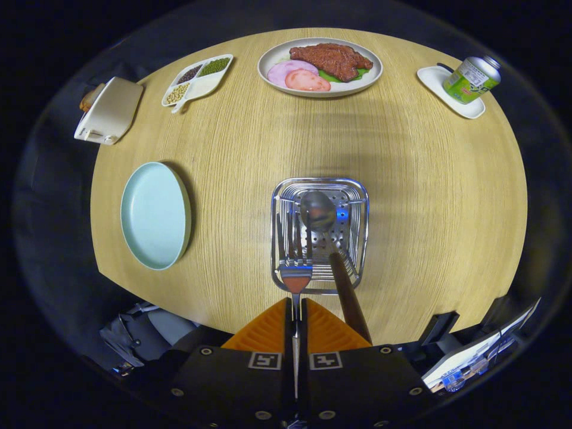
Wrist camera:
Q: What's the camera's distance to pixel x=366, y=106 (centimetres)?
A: 22.3 centimetres
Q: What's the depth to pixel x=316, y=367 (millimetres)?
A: 52 millimetres
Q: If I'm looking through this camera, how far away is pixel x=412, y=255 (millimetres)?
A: 223 millimetres
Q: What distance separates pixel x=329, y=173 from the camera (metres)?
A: 0.242 metres
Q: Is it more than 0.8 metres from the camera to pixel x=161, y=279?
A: No
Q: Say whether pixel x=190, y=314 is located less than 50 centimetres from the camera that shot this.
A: Yes
